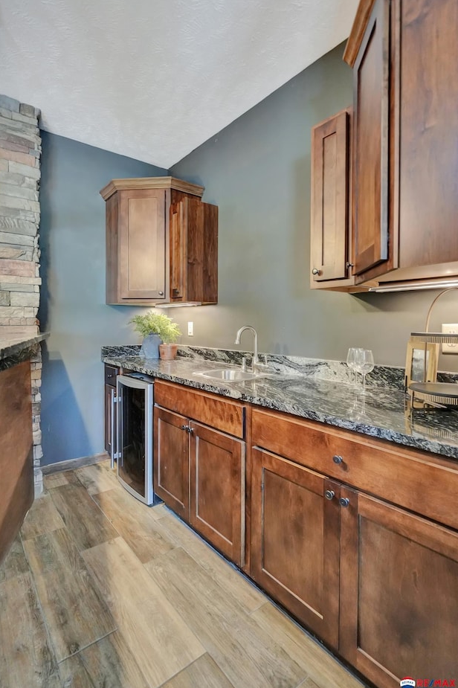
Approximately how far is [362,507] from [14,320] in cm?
247

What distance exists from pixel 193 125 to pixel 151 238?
37.2 inches

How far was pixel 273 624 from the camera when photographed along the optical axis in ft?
4.36

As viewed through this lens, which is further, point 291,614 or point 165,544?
point 165,544

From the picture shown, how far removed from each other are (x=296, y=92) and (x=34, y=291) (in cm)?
228

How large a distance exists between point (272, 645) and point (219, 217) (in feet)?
8.55

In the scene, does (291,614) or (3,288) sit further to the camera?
(3,288)

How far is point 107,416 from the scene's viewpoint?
113 inches

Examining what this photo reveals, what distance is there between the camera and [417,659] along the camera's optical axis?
91 centimetres

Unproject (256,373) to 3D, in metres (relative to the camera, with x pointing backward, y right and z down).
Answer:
(-2.14, 0.19, 0.19)

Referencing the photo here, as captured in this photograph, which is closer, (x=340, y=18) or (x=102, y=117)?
(x=340, y=18)

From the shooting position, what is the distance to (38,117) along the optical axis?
2.39 meters

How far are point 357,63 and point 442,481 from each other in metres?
1.61

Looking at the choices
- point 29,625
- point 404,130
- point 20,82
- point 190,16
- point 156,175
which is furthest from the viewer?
point 156,175

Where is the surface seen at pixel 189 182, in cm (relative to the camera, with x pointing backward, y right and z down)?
(-296, -36, -150)

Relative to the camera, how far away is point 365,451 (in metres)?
1.01

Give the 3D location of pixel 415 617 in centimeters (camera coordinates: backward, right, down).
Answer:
(-91, 52, 77)

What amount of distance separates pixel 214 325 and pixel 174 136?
5.35 feet

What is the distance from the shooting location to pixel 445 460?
843 millimetres

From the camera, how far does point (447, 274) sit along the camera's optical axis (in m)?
1.19

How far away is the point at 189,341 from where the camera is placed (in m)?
3.00

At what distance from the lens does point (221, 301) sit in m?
2.66

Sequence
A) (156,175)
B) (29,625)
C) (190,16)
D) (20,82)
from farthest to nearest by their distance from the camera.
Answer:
(156,175), (20,82), (190,16), (29,625)
